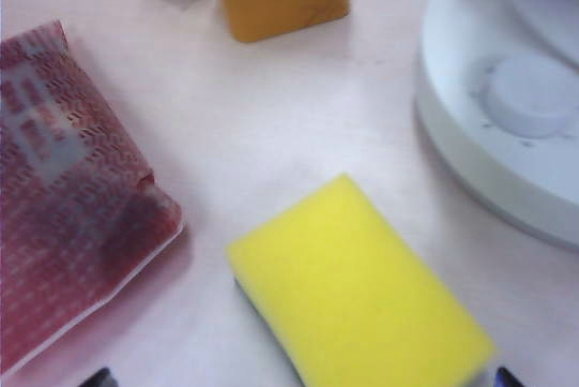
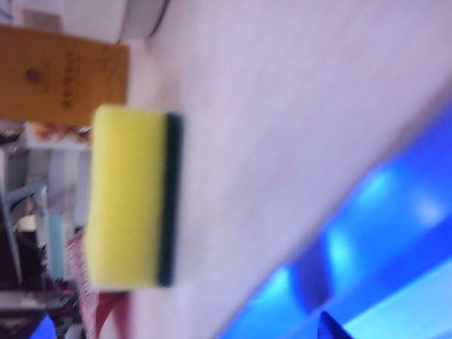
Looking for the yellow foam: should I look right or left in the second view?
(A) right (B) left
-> B
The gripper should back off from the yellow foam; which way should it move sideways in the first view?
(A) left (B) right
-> A
